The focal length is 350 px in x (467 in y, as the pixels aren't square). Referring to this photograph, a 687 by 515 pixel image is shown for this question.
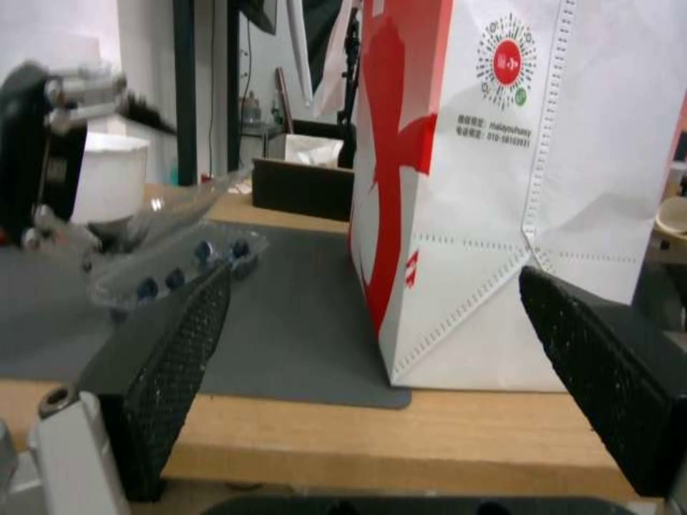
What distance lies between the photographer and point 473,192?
0.764ft

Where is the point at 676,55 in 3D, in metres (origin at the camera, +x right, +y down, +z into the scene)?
(0.219, -0.101, 0.225)

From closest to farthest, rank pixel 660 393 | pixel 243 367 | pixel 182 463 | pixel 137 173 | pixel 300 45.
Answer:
pixel 660 393 → pixel 182 463 → pixel 243 367 → pixel 137 173 → pixel 300 45

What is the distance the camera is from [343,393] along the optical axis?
259 mm

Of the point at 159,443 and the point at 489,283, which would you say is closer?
the point at 159,443

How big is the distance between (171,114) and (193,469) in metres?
0.99

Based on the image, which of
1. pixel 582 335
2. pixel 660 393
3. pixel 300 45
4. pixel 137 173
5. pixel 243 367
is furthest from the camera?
pixel 300 45

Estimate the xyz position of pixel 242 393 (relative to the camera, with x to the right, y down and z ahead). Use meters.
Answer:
(-0.074, 0.073, 0.252)

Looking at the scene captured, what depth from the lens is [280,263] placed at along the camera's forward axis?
478 millimetres

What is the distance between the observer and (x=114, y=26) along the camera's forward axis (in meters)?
0.75

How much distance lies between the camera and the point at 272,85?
2553 millimetres

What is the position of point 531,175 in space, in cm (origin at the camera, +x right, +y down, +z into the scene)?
(12.8, -4.3, 23.4)

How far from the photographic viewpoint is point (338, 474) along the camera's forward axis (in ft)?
0.68

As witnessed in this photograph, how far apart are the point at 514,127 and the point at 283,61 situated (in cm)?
257.7

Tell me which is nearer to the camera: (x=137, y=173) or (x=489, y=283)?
(x=489, y=283)

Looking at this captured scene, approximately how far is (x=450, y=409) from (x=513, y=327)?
0.217ft

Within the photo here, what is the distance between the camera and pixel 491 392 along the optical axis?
27.0 centimetres

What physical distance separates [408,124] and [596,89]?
12.3 cm

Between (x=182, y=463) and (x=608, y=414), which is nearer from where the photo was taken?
(x=608, y=414)

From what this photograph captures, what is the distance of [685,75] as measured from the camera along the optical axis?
228 mm

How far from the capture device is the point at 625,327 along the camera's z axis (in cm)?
8.3

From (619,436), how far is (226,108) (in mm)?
1467
